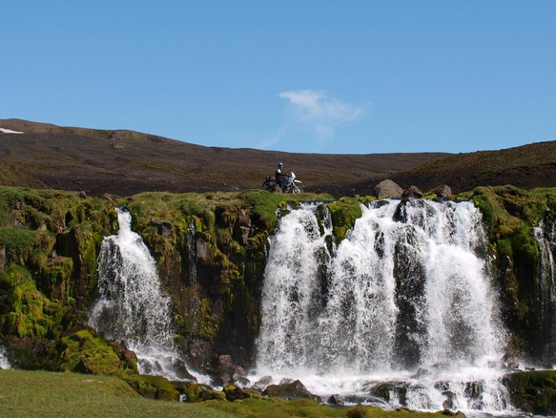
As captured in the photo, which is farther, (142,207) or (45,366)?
(142,207)

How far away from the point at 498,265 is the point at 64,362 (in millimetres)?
26077

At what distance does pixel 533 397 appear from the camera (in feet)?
165

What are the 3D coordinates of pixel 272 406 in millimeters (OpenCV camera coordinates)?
(-251, 8718, 44365)

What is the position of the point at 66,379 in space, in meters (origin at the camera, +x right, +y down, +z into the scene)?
(-8.51, 6.84, 40.36)

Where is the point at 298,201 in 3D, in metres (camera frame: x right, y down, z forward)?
(1.28, -0.44, 60.74)

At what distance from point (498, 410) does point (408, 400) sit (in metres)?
4.58

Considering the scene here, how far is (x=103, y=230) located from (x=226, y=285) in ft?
25.4

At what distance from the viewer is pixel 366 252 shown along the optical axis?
5857 centimetres

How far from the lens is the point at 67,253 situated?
184 feet

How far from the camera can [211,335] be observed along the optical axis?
57003 millimetres

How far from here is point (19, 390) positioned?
35480 millimetres

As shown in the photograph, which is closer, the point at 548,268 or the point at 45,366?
the point at 45,366

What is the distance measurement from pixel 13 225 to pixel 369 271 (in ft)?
67.0

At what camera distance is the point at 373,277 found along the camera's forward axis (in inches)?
2286

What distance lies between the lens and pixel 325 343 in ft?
185

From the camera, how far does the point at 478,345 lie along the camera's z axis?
57.0 meters

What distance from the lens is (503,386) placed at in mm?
50890

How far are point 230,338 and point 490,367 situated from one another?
14.7 meters

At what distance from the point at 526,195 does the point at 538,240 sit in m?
3.61
